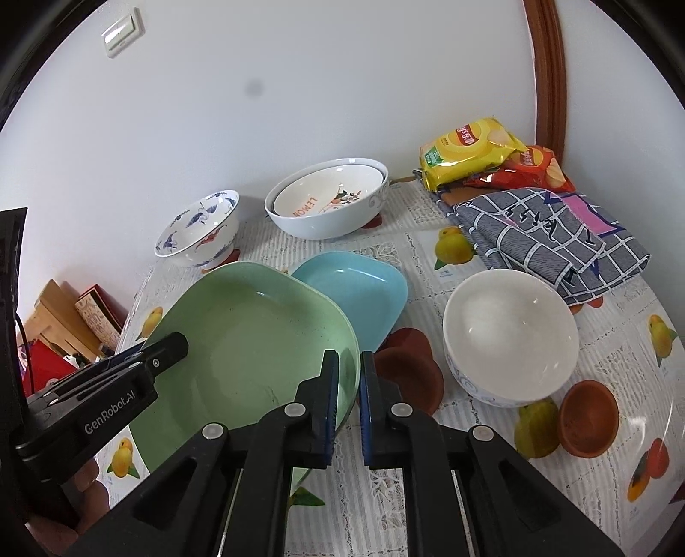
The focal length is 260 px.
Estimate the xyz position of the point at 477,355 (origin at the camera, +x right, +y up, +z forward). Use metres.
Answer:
(0.117, -0.057, 0.214)

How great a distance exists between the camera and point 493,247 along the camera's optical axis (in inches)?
10.61

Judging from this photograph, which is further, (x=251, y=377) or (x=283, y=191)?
(x=283, y=191)

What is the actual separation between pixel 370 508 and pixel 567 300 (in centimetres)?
27.7

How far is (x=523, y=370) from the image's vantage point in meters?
0.192

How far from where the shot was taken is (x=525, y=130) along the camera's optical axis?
0.422 m

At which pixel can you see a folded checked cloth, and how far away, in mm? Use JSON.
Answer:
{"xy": [552, 239], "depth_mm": 255}

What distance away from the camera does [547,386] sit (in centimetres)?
14.4

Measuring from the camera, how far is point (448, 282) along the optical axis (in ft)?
0.942

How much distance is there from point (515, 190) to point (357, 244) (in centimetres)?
24.7

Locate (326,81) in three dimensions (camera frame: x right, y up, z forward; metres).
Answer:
(-0.036, 0.364, 0.348)

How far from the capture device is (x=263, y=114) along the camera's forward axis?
1.227ft

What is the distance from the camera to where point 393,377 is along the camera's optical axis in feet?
0.712

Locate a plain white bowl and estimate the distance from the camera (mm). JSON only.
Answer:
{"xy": [510, 339], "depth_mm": 217}

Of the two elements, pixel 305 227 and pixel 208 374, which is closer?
pixel 208 374

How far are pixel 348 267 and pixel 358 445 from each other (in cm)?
20.1

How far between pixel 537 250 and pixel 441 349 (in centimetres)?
14.1

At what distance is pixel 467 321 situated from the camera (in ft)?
0.695

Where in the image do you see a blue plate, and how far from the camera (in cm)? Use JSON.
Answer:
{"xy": [360, 295], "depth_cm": 29.8}

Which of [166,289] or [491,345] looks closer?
[491,345]
